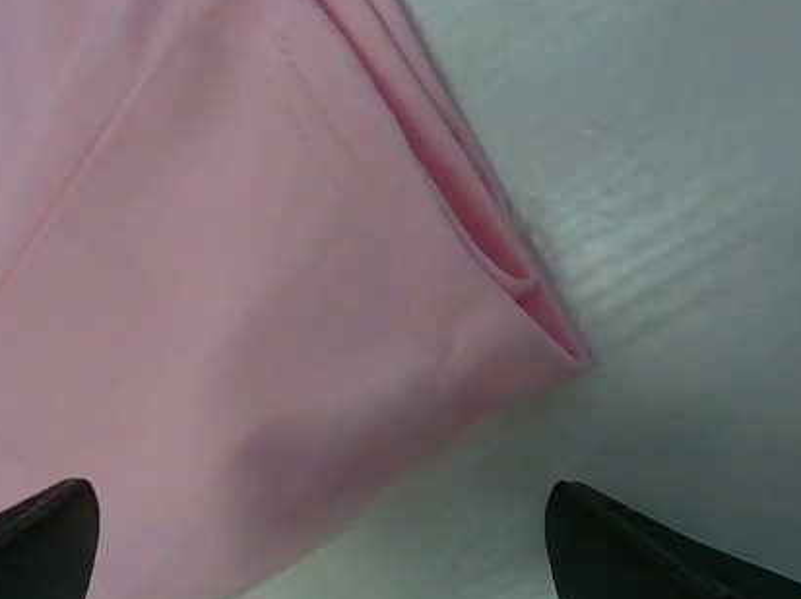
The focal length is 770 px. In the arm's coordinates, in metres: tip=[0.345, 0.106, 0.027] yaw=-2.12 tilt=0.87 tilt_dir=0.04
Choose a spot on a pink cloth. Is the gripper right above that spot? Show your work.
Pink cloth: at (130, 210)
Going straight down, the gripper lands at: (369, 460)
Offset right in the picture ≈ -0.070 m
Offset up in the picture ≈ 0.055 m
Picture right, in the arm's axes = (cos(yaw), sin(yaw)) = (cos(-2.12), sin(-2.12)) = (-0.522, -0.853)
Picture up, in the arm's axes = (-sin(yaw), cos(yaw)) = (0.853, -0.522)
Move = offset right * picture right + offset up * picture up = -0.070 * (-0.522, -0.853) + 0.055 * (0.853, -0.522) = (0.083, 0.031) m
Goal = tip + move = (0.345, 0.106) + (0.083, 0.031) = (0.428, 0.137) m
Distance to move = sqrt(0.083^2 + 0.031^2) = 0.089 m
Lined up (within 0.02 m)? 0.089 >= 0.02, so no
